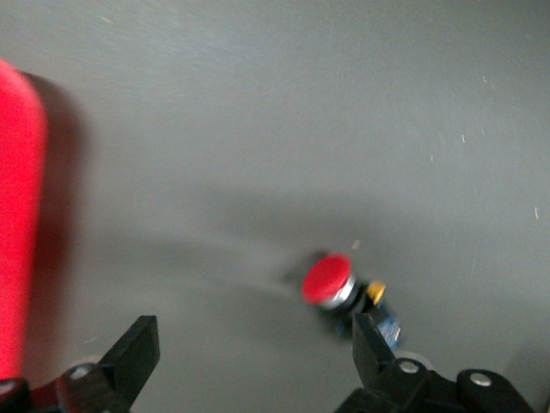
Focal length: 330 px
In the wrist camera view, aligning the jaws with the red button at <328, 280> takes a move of 44 millimeters to the right and 12 millimeters up.
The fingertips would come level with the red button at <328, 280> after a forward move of 55 millimeters.
